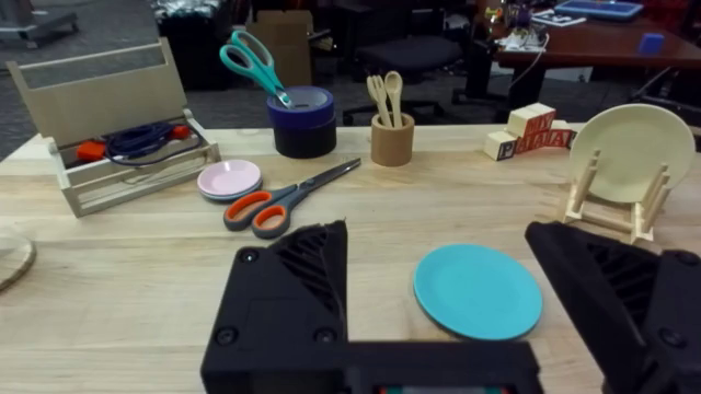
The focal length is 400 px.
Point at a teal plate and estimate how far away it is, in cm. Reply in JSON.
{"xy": [478, 290], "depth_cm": 37.4}
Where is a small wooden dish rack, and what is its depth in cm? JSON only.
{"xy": [641, 219], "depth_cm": 43.7}
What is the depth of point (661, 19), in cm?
188.1
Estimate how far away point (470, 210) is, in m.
0.478
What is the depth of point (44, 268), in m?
0.410
